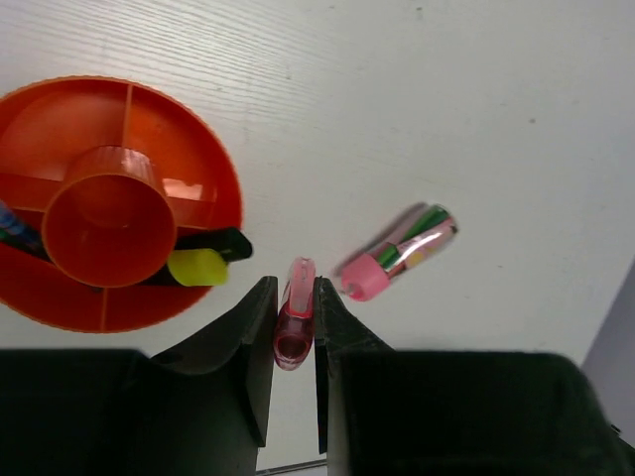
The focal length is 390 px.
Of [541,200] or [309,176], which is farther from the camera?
[541,200]

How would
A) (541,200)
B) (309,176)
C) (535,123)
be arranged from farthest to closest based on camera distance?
(541,200) → (535,123) → (309,176)

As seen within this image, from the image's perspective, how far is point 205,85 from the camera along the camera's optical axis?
0.301 m

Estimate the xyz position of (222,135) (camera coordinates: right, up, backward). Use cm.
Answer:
(-7.2, 8.7, -31.9)

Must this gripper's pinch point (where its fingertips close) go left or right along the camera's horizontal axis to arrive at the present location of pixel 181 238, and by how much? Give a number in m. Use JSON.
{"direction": "left", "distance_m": 0.075}

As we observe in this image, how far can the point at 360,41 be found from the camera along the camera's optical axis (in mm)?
339

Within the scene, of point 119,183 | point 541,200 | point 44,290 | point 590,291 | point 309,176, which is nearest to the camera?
point 44,290

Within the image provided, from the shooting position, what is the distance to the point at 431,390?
1.24 inches

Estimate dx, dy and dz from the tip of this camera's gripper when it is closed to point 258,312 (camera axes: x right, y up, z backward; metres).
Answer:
(-0.008, -0.002, 0.045)

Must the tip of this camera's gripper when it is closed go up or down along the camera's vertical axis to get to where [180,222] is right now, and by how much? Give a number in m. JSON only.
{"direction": "up", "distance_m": 0.029}

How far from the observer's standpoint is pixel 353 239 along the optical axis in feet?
1.343

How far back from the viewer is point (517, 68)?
0.420 metres

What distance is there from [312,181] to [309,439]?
33.0 cm

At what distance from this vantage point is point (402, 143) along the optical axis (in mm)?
393

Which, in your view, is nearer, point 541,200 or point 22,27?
point 22,27

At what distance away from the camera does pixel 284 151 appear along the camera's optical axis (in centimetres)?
34.6

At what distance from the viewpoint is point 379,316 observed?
0.464 meters

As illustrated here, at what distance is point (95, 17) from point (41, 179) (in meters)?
0.116

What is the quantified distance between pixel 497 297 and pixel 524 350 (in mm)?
150

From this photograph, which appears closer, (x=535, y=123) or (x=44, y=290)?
(x=44, y=290)

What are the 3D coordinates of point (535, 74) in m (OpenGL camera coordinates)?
(0.254, 0.188, -0.434)

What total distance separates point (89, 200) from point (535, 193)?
505 mm

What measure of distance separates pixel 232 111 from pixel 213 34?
5.7cm

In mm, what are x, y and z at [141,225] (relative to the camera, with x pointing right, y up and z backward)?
(-115, 11, -265)

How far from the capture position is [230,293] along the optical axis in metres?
0.372

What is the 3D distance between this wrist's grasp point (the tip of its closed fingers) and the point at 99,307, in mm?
165

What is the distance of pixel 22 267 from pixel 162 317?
86 millimetres
